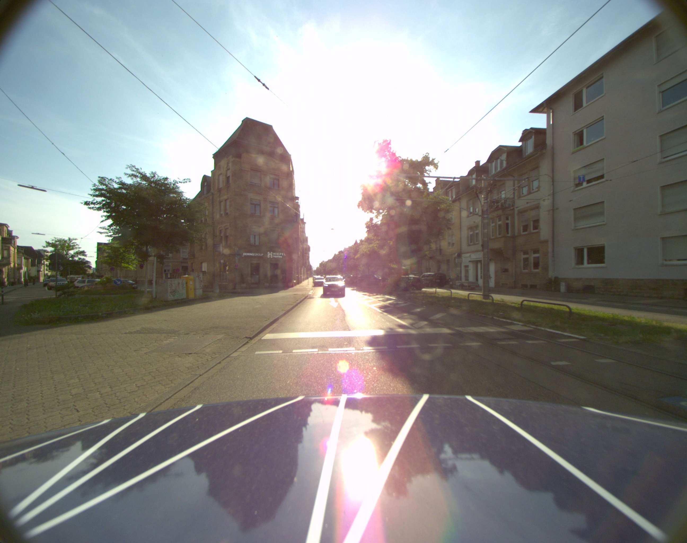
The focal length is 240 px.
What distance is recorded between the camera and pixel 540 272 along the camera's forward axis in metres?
20.7

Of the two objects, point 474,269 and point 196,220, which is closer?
point 196,220

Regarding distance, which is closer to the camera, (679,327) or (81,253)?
(679,327)

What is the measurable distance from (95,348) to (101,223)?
1096 centimetres

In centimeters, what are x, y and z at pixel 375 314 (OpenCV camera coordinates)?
(131, 168, 1014)

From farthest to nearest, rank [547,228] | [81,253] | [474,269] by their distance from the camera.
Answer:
[81,253] → [474,269] → [547,228]

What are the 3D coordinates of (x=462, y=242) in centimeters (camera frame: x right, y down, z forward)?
(1544, -417, 3174)

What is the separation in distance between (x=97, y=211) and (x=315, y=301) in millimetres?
12167

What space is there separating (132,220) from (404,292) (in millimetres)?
17553

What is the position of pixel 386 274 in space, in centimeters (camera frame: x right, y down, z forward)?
(434, 7, 2535)

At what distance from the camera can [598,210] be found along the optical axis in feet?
54.5

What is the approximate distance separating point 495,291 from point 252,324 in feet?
80.5

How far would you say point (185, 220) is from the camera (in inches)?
542

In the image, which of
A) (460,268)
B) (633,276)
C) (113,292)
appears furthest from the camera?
(460,268)

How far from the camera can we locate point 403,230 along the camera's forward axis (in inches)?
769

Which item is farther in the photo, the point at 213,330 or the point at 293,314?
the point at 293,314

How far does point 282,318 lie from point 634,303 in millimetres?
19124

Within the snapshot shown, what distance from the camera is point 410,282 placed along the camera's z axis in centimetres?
1990

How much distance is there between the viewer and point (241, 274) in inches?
1084

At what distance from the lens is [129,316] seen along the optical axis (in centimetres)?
855

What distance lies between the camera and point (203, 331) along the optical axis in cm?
666

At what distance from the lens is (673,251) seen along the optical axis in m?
13.2

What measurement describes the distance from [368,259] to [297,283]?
13172 mm
